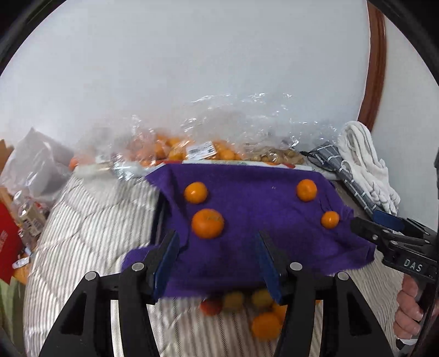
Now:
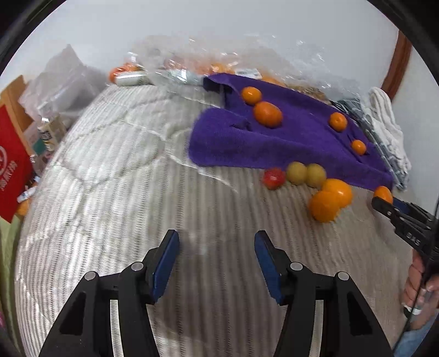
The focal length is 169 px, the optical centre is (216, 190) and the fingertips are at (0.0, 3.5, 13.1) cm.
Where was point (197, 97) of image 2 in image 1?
[143, 200]
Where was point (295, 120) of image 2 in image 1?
[248, 208]
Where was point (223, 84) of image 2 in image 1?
[159, 191]
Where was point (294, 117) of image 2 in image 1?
[247, 205]
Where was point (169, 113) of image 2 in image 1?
[114, 229]
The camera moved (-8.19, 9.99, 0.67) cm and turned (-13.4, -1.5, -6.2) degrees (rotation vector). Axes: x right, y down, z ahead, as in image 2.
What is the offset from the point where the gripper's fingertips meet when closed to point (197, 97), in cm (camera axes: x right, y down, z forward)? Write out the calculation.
Match in image 1: (143, 200)
Lens distortion: too large to triangulate
Estimated depth ≈ 25.6 cm
Right of the camera ≈ -3.3 cm
Down from the camera ≈ -15.8 cm
Offset = (right, down, depth) - fingertips = (-3.3, -15.8, 25.6) - (0.0, 3.5, 13.1) = (-3.3, -19.3, 12.5) cm
Between the fingers? no
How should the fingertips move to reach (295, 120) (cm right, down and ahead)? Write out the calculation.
Match in image 1: (248, 208)
Lens distortion: too large to triangulate
Estimated depth ≈ 25.7 cm
Right of the camera ≈ 13.9 cm
Down from the camera ≈ -12.4 cm
Offset = (right, down, depth) - fingertips = (13.9, -12.4, 25.7) - (0.0, 3.5, 13.1) = (13.9, -15.9, 12.6) cm
Between the fingers? no
